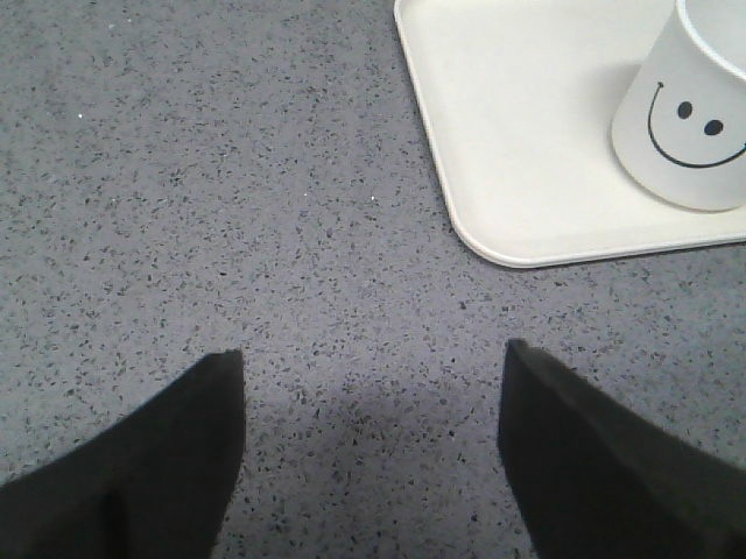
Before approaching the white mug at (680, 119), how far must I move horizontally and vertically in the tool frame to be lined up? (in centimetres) Right 14.5 cm, up 3.7 cm
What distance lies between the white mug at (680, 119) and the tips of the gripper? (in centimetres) About 23.2 cm
